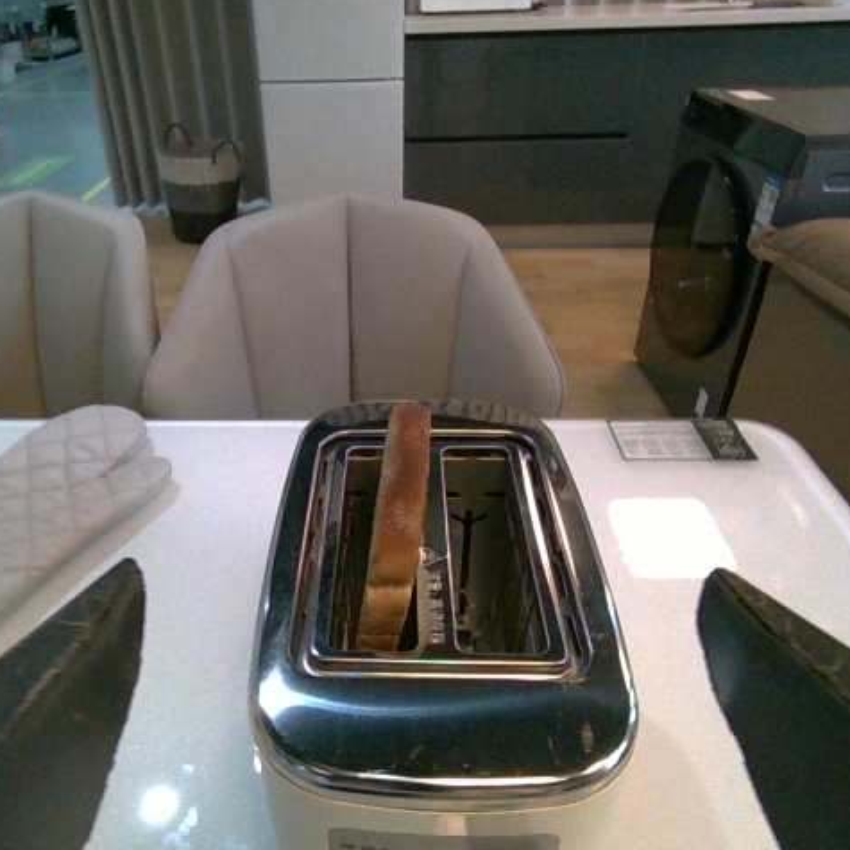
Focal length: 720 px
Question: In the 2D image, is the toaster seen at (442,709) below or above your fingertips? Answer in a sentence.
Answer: In the 2D image, the toaster seen at (442,709) is below the fingertips.

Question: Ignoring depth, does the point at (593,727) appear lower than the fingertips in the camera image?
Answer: Yes.

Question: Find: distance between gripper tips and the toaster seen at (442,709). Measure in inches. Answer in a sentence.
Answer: The distance separating the toaster seen at (442,709) from the fingertips is 7.3 in.

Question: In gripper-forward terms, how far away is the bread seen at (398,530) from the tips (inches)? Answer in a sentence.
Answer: The along-axis distance from the fingertips to the bread seen at (398,530) works out to 6.3 in.

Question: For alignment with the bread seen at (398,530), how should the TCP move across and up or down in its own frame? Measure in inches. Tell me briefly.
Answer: Move the gripper 0.3 in right and 4.6 in down.

